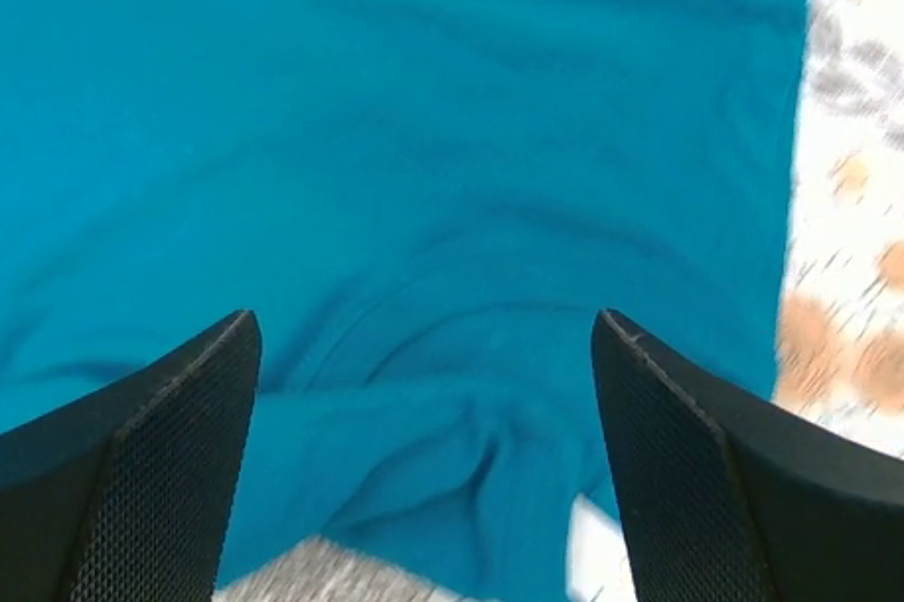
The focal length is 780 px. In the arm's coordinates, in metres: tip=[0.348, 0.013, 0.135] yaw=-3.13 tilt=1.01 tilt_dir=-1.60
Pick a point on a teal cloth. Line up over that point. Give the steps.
Teal cloth: at (397, 50)
Spot straight below the gripper: (405, 331)
Error right in the picture ≈ -0.003 m
Error up in the picture ≈ 0.099 m
Picture right, in the arm's axes = (cos(yaw), sin(yaw)) = (cos(-3.13), sin(-3.13)) = (-1.000, -0.012)
Picture up, in the arm's axes = (-sin(yaw), cos(yaw)) = (0.012, -1.000)
Move = error right × picture right + error up × picture up = -0.003 × (-1.000, -0.012) + 0.099 × (0.012, -1.000) = (0.004, -0.099) m
New position = tip + move = (0.348, 0.013) + (0.004, -0.099) = (0.352, -0.086) m
Length of the move = √(0.004² + (-0.099)²) = 0.099 m
Already lined up (within 0.02 m)? 0.099 ≥ 0.02, so no
